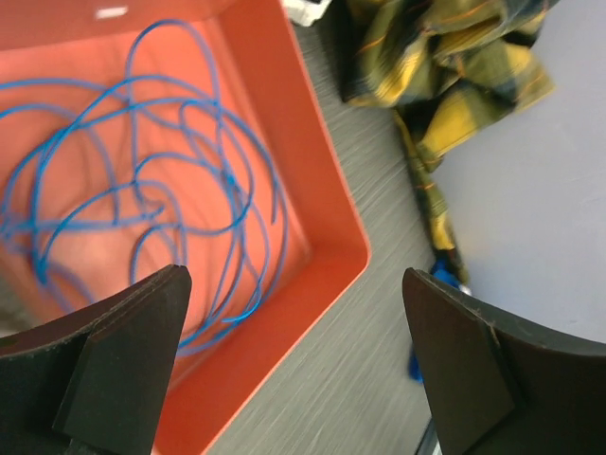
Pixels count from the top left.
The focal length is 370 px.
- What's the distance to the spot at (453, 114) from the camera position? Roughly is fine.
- About 38 cm
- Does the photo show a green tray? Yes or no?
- No
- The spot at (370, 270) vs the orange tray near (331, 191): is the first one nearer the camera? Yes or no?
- No
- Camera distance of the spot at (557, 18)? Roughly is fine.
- About 35 cm
